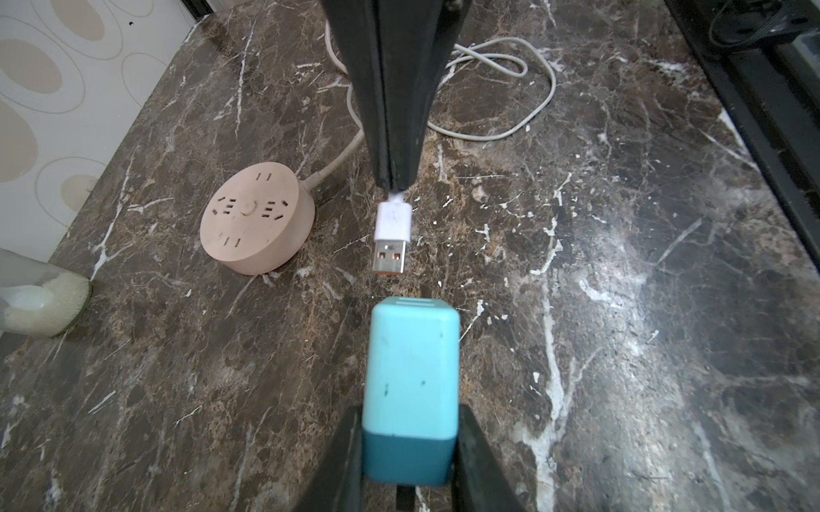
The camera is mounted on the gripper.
Give me the longest visible dimension of the usb plug seen at (394, 214).
Answer:
0.032m
Tell me how wide the usb plug seen at (394, 214) is.
Answer:
0.014m
which is deeper the usb plug seen at (394, 214) or the teal adapter seen at (411, 385)
Answer:
the usb plug
